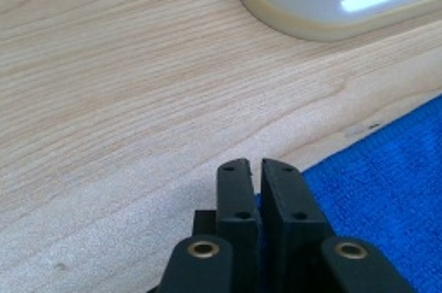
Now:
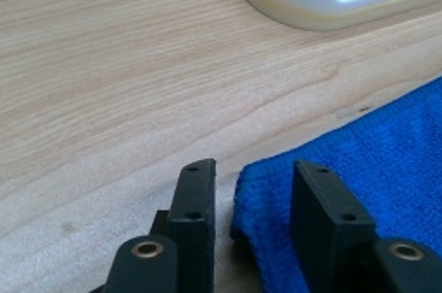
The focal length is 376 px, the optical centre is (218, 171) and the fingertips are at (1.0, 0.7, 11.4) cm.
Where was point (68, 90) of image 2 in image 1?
[60, 114]
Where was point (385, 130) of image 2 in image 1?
[395, 148]
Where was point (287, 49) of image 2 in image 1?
[291, 62]
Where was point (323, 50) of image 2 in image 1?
[329, 63]
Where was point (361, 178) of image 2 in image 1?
[370, 201]
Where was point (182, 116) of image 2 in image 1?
[181, 139]
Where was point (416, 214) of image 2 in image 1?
[431, 239]
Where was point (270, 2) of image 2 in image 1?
[272, 12]
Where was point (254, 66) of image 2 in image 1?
[257, 82]
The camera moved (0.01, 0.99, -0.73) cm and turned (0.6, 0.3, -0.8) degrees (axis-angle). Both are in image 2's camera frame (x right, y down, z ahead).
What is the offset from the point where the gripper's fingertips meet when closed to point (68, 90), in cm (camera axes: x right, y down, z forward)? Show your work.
Match in image 1: (60, 114)
Lens distortion: small
Corrected for the turn = (60, 114) rotated by (-0.6, -0.3, 0.8) degrees = (59, 116)
Parallax in y = 116 - 90 = 26 px
Pixels from centre = 116 - 171 = -55 px
Depth = (focal length · move down - pixels from centre · move ahead) / parallax = (376 · 0.99 - (-55) · (-0.73)) / 26 = (372.24 - 40.15) / 26 = 332.09 / 26 = 12.8 cm
Right of the camera = (x - centre x) · depth / focal length = (68 - 218) · 12.8 / 376 = -5.1 cm
Down from the camera = (y - centre y) · depth / focal length = (90 - 171) · 12.8 / 376 = -2.8 cm
From the fingertips = (right, down, depth) - fingertips = (-5.1, -2.8, 12.8) - (1.0, 0.7, 11.4) = (-6.1, -3.5, 1.4) cm
Would closing now pinch that exact spot? no
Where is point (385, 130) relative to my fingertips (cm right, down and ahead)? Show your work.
Match in image 1: (395, 148)
Lens distortion: small
Corrected for the turn = (395, 148) rotated by (-0.6, -0.3, 0.8) degrees = (393, 154)
Parallax in y = 154 - 130 = 24 px
Pixels from centre = 154 - 171 = -17 px
Depth = (focal length · move down - pixels from centre · move ahead) / parallax = (376 · 0.99 - (-17) · (-0.73)) / 24 = (372.24 - 12.41) / 24 = 359.83 / 24 = 15.0 cm
Right of the camera = (x - centre x) · depth / focal length = (385 - 218) · 15.0 / 376 = 6.7 cm
Down from the camera = (y - centre y) · depth / focal length = (130 - 171) · 15.0 / 376 = -1.6 cm
From the fingertips = (right, down, depth) - fingertips = (6.7, -1.6, 15.0) - (1.0, 0.7, 11.4) = (5.7, -2.3, 3.6) cm
Would closing now pinch that exact spot? no
